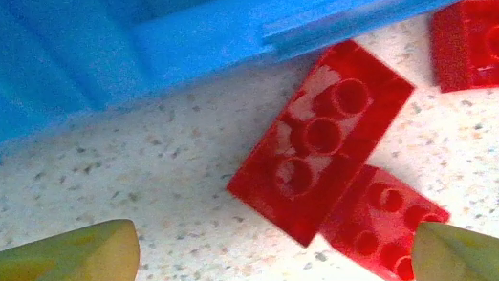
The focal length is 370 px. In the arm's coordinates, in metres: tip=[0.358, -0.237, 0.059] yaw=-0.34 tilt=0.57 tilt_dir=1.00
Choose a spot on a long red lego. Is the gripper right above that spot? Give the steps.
Long red lego: pixel (371, 226)
Spot straight below the gripper: (263, 221)
Gap right in the picture: about 0.037 m
Gap up in the picture: about -0.003 m
Picture right, in the arm's axes = (cos(yaw), sin(yaw)) = (cos(-0.34), sin(-0.34)) = (0.943, -0.333)
Picture up, in the arm's axes = (-sin(yaw), cos(yaw)) = (0.333, 0.943)
Move = gap right * picture right + gap up * picture up = 0.037 * (0.943, -0.333) + (-0.003) * (0.333, 0.943) = (0.034, -0.015) m
Goal = tip + move = (0.358, -0.237) + (0.034, -0.015) = (0.392, -0.252) m
Distance to move = sqrt(0.034^2 + (-0.015)^2) = 0.037 m
Lined up (within 0.02 m)? 0.037 >= 0.02, so no
